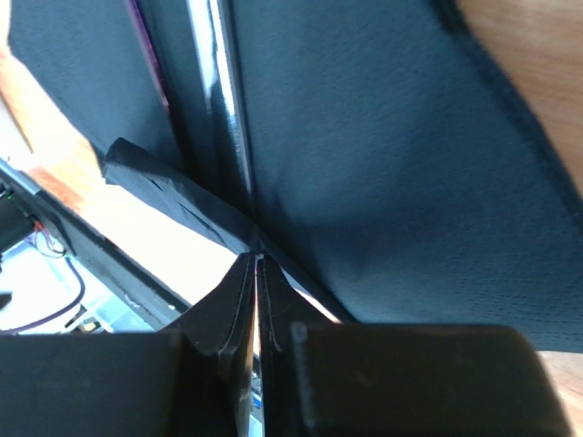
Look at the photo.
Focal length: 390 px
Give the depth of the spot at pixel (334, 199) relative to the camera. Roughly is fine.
About 12 cm.

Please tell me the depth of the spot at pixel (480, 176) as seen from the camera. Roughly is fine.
About 9 cm.

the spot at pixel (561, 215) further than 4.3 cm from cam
Yes.

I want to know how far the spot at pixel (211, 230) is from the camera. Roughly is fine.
About 16 cm.

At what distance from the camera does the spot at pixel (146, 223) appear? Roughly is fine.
About 25 cm.

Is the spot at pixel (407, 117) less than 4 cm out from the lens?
No.

